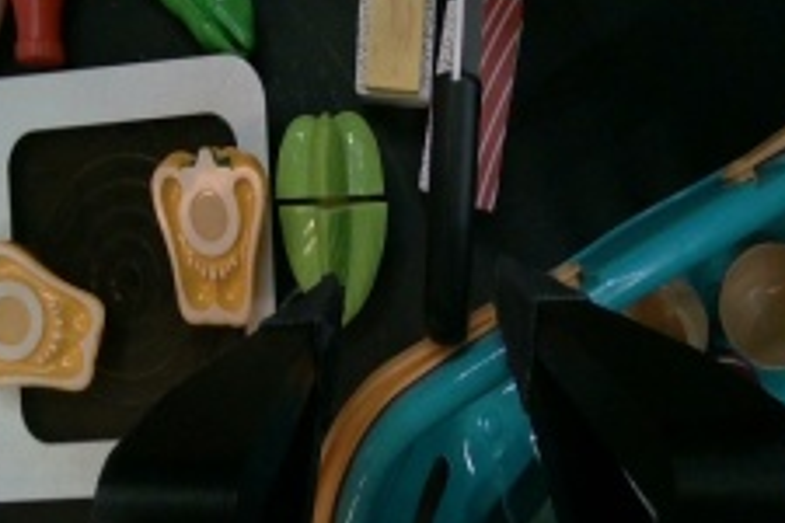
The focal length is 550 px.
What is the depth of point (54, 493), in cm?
27.0
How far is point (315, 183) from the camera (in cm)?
25.3
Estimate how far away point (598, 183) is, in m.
0.28
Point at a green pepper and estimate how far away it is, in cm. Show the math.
Pixel: (340, 186)
Edge pixels: (279, 224), (387, 212)
Apparent span = √((387 - 279)² + (224 - 212)²) = 109 px
Real span ≈ 5.2 cm
Distance from the camera = focal length × real span / apparent span = 550 × 5.2 / 109 = 26.2 cm
